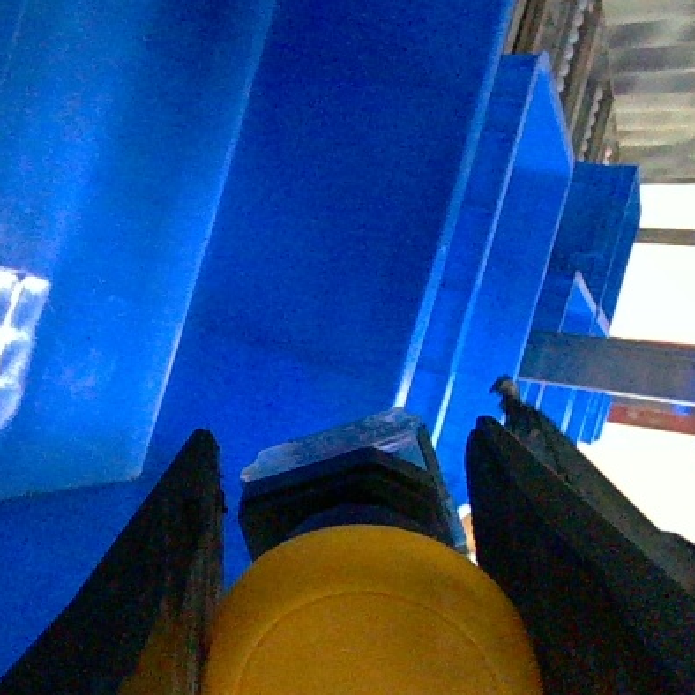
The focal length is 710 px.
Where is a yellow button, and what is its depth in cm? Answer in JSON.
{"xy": [362, 614], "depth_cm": 7.1}
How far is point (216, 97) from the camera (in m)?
0.454
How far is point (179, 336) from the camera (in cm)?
47.5
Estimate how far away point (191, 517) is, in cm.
7.7
